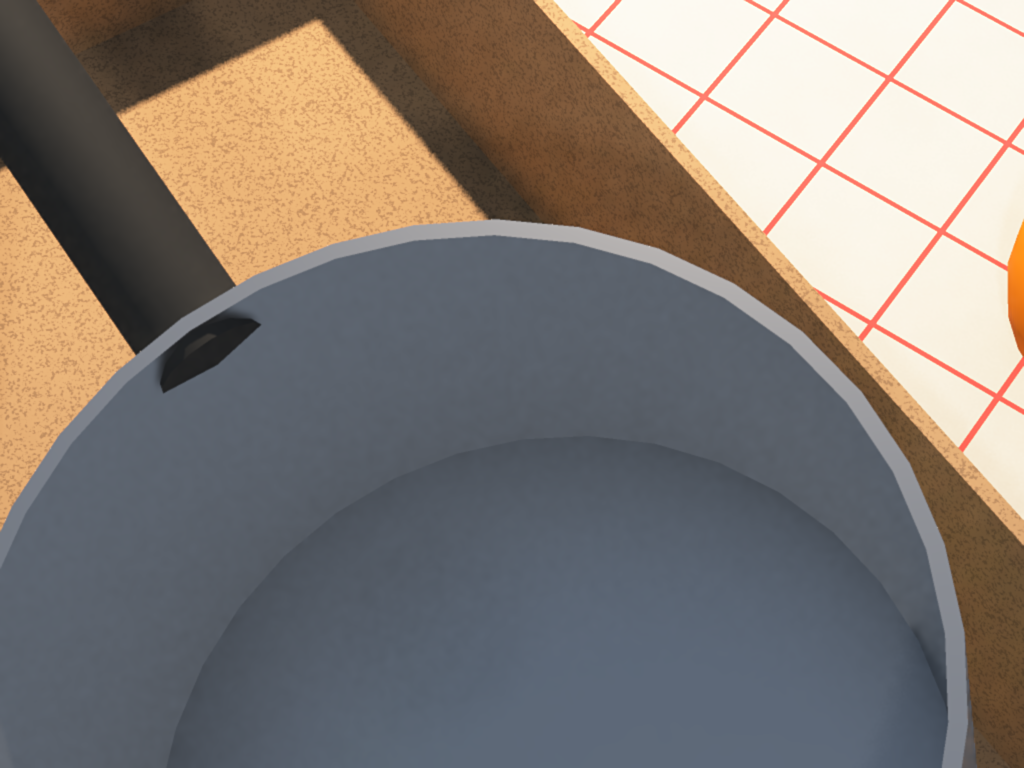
**Question:** For this image, is the camera closer to the spot at pixel x=546, y=531 or not, when compared with the spot at pixel x=441, y=37? Format: JSON
**Answer:** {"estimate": true}

**Question:** Depth of the spot at pixel x=99, y=712 from the viewer in mm? Format: JSON
**Answer:** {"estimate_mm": 502}

**Question:** What's the distance from my viewpoint to the spot at pixel x=664, y=347 in mm? Format: JSON
**Answer:** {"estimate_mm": 487}

**Question:** the camera and the spot at pixel x=576, y=573 less than 1100 millimeters apart? Format: JSON
**Answer:** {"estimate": true}

**Question:** Of the spot at pixel x=358, y=427 and the spot at pixel x=201, y=69, which has the smaller depth? Format: JSON
**Answer:** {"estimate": "spot at pixel x=358, y=427"}

